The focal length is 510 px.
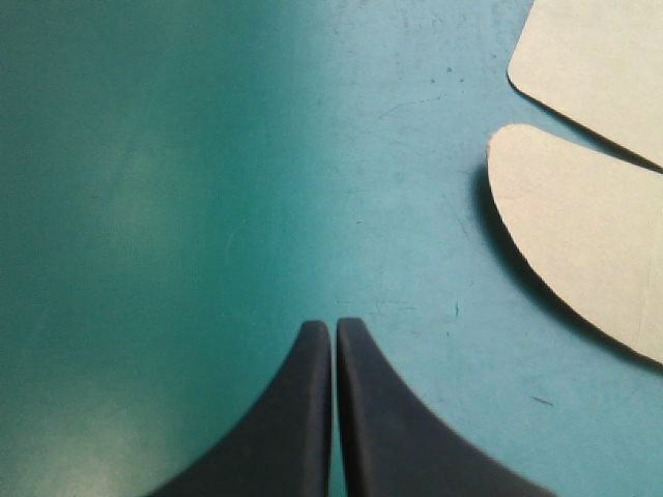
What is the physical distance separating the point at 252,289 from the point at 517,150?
0.158 m

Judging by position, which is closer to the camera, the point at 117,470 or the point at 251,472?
the point at 251,472

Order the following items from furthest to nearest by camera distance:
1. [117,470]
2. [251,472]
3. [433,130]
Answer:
[433,130] → [117,470] → [251,472]

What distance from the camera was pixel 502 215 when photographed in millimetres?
257

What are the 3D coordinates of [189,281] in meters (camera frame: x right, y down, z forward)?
(-0.067, 0.028, 0.247)

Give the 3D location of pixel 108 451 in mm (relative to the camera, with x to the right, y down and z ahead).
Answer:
(-91, 95, 214)

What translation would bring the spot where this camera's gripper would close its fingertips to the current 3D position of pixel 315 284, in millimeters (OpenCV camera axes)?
(-7, -2, 126)

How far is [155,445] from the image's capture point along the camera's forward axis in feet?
0.705

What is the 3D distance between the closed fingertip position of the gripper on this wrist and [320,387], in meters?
0.034

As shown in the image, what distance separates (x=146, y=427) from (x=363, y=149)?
0.171 metres

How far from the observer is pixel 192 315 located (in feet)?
0.786

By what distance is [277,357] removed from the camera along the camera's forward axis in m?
0.230

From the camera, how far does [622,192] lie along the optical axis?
0.266 meters

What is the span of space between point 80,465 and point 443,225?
0.194 metres

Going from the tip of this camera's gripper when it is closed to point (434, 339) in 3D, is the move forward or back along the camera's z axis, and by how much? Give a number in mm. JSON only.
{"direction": "forward", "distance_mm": 113}

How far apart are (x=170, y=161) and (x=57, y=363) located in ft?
0.372

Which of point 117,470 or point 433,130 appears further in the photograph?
point 433,130

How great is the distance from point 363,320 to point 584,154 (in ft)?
0.496

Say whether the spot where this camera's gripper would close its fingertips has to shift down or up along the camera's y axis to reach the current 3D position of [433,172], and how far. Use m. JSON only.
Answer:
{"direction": "up", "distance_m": 0.059}

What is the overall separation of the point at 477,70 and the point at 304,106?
105 millimetres

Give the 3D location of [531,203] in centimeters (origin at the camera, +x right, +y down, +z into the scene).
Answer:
(10.4, -1.0, 26.2)

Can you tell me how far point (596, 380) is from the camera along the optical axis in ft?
0.738

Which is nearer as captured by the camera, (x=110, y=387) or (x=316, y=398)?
(x=316, y=398)

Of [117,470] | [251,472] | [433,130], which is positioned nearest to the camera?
[251,472]

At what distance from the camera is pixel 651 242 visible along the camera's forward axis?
0.831ft

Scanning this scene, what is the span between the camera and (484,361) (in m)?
0.229

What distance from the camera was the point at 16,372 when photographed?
229 millimetres
